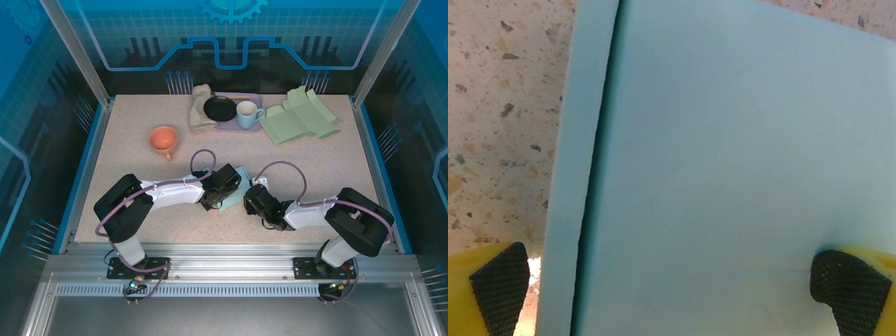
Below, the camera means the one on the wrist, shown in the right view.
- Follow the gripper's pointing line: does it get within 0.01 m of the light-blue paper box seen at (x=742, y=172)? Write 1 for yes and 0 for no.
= 0
